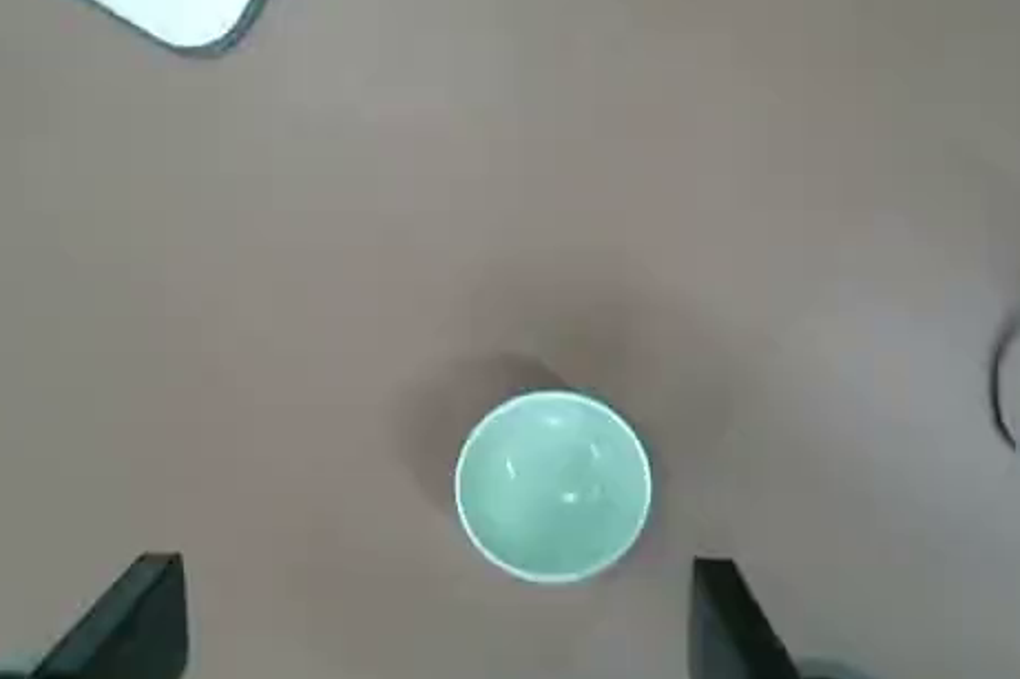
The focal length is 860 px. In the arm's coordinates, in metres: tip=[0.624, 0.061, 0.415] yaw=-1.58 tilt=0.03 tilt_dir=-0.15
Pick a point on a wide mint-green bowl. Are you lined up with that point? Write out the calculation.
Wide mint-green bowl: pixel (552, 474)
Where the gripper would land: (483, 309)
Gap right in the image ~ 0.045 m
Gap up in the image ~ -0.109 m
Image right, in the arm's axes = (cos(yaw), sin(yaw)) = (cos(-1.58), sin(-1.58)) = (-0.009, -1.000)
Image up, in the arm's axes = (-sin(yaw), cos(yaw)) = (1.000, -0.009)
Move = gap right * image right + gap up * image up = 0.045 * (-0.009, -1.000) + (-0.109) * (1.000, -0.009) = (-0.109, -0.044) m
New position = tip + move = (0.624, 0.061) + (-0.109, -0.044) = (0.515, 0.017) m
Distance to move = sqrt((-0.109)**2 + (-0.044)**2) = 0.118 m
Lined up (within 0.02 m)? 0.118 >= 0.02, so no
